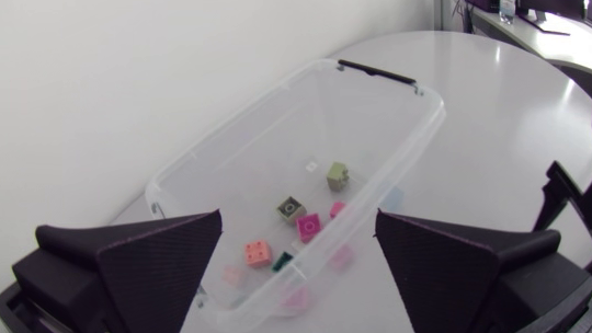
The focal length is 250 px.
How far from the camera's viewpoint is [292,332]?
26.0cm

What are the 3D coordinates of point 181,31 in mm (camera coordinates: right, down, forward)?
(-236, -274, 415)

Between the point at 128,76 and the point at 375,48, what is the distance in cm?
67.0

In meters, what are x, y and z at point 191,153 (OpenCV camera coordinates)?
(-0.114, -0.013, 0.254)

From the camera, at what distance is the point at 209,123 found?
0.563m

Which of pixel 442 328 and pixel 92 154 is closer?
pixel 442 328

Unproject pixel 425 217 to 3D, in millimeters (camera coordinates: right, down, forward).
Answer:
(183, 74, 313)

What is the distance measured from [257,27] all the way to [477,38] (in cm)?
74.5

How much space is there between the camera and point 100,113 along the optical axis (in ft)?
1.228

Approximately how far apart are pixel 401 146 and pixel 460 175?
0.238 meters

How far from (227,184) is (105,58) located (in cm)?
35.8

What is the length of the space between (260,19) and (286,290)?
57.6 cm

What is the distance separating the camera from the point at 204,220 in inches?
3.50

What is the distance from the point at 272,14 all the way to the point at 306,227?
1.646 feet

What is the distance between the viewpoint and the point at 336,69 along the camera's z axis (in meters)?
0.302

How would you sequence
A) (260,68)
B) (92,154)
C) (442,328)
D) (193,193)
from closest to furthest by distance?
(442,328) < (193,193) < (92,154) < (260,68)

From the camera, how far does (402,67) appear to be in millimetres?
575

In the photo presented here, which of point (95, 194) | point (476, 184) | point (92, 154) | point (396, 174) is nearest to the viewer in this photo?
point (396, 174)

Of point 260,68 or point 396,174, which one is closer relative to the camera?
point 396,174

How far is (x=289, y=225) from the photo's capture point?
36.2 cm

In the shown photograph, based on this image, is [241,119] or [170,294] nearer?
[170,294]

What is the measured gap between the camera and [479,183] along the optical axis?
0.316m

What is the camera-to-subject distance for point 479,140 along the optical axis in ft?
1.199
